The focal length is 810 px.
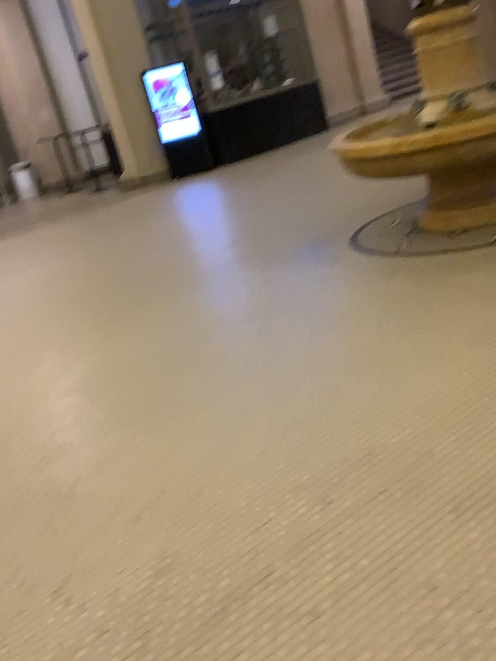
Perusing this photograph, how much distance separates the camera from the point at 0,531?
330cm

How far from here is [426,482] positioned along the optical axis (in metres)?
2.79

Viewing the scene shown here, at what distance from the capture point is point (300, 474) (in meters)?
3.07

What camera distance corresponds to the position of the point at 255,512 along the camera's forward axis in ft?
9.50

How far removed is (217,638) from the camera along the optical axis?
231cm

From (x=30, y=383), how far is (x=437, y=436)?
2.82 meters

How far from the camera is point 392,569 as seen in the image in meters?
2.38

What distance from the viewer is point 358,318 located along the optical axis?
4571 mm

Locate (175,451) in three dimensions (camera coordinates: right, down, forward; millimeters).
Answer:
(-313, 525, 3555)

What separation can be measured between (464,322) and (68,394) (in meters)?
2.22

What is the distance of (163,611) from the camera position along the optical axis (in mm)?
2498

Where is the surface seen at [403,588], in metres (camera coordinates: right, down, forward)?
(0.44, 0.72, 2.29)

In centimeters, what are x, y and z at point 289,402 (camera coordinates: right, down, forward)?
(19, 33, 373)

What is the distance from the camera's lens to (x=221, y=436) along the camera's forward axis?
3573 millimetres
